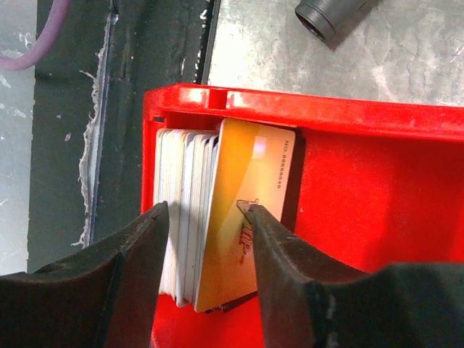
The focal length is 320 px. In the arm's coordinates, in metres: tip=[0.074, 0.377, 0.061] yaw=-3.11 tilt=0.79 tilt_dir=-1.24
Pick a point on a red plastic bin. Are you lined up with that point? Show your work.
Red plastic bin: pixel (412, 183)
Spot straight below the gripper: (208, 211)
Offset right in the image ~ 0.096 m
Offset up in the image ~ 0.011 m
Image right, in the arm's axes = (cos(yaw), sin(yaw)) = (cos(-3.11), sin(-3.11)) = (-1.000, -0.032)
Image up, in the arm's axes = (-sin(yaw), cos(yaw)) = (0.032, -1.000)
Move = offset right * image right + offset up * image up = 0.096 * (-1.000, -0.032) + 0.011 * (0.032, -1.000) = (-0.096, -0.014) m
New position = tip + move = (0.074, 0.377) + (-0.096, -0.014) = (-0.022, 0.363) m
Length of the move = sqrt((-0.096)**2 + (-0.014)**2) = 0.097 m
Lined up (within 0.02 m)? 0.097 >= 0.02, so no
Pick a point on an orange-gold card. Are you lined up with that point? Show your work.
Orange-gold card: pixel (256, 145)
Spot straight below the gripper: (208, 211)
Offset right in the image ~ 0.022 m
Offset up in the image ~ 0.031 m
Image right, in the arm's axes = (cos(yaw), sin(yaw)) = (cos(-3.11), sin(-3.11)) = (-1.000, -0.032)
Image up, in the arm's axes = (-sin(yaw), cos(yaw)) = (0.032, -1.000)
Move = offset right * image right + offset up * image up = 0.022 * (-1.000, -0.032) + 0.031 * (0.032, -1.000) = (-0.021, -0.032) m
New position = tip + move = (0.074, 0.377) + (-0.021, -0.032) = (0.053, 0.345) m
Length of the move = sqrt((-0.021)**2 + (-0.032)**2) = 0.038 m
Lined up (within 0.02 m)? 0.038 >= 0.02, so no
